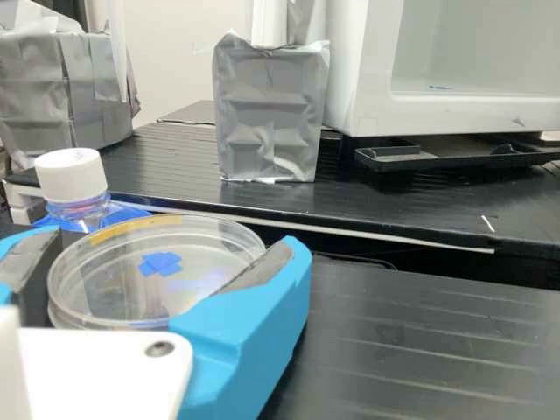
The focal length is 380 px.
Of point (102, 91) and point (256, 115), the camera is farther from point (102, 91).
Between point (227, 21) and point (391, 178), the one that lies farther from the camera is point (227, 21).
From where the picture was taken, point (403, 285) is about 7 inches away.
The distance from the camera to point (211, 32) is 45 inches.
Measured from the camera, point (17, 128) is 14 inches away.
